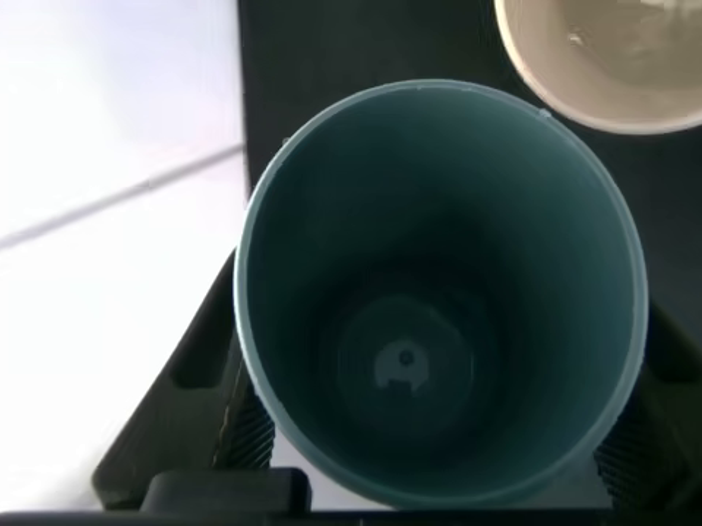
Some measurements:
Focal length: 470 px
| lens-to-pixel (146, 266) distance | 44.1 cm |
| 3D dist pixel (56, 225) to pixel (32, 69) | 11.1 cm |
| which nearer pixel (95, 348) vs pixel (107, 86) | pixel (107, 86) |
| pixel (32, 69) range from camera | 30.8 cm |
